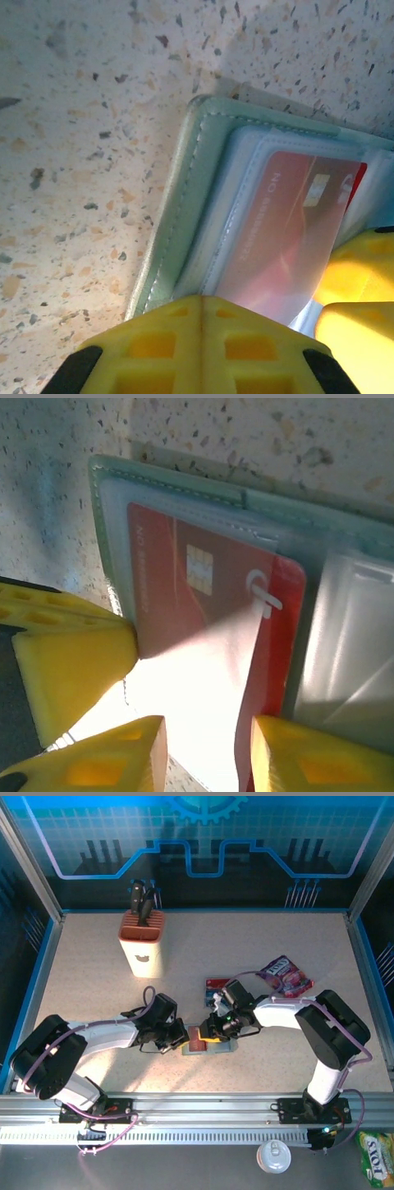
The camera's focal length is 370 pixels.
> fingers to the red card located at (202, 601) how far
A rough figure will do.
3cm
